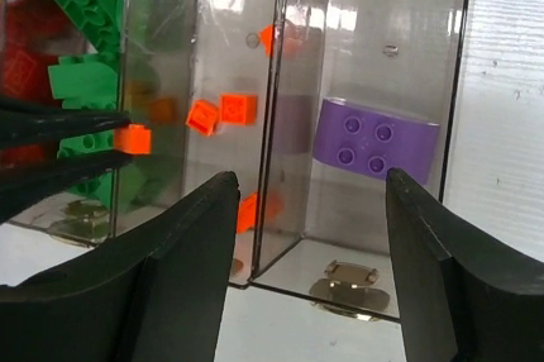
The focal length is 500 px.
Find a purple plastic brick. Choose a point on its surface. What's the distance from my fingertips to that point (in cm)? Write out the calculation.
Where the fingertips would meet: pixel (311, 181), depth ≈ 14.9 cm
Purple plastic brick: pixel (361, 141), depth ≈ 24.6 cm
Ahead = object depth - fingertip depth = 24.6 - 14.9 = 9.7 cm
Right of the fingertips ≈ 2.1 cm
Down from the fingertips ≈ -0.7 cm
Straight-line distance = √(ahead² + right² + down²) = √(9.7² + 2.1² + (-0.7)²) = 9.9 cm
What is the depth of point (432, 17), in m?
0.253
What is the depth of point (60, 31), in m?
0.297
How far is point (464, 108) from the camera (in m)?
0.251
